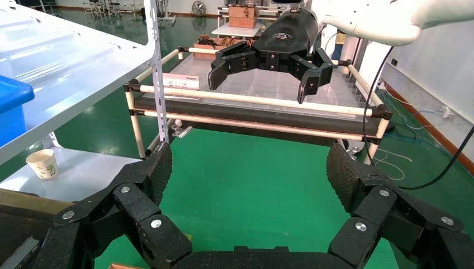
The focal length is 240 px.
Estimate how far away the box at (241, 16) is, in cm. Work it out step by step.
Real span ≈ 33.3 cm
Endpoints: (229, 16), (256, 18)
Span in the image = √((256 − 229)² + (18 − 16)²) = 27 px
Depth = focal length × real span ÷ span in the image = 240 × 33.3 ÷ 27 = 296.0 cm
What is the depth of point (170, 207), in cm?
57.1
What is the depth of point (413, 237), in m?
0.098
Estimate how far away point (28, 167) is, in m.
0.804
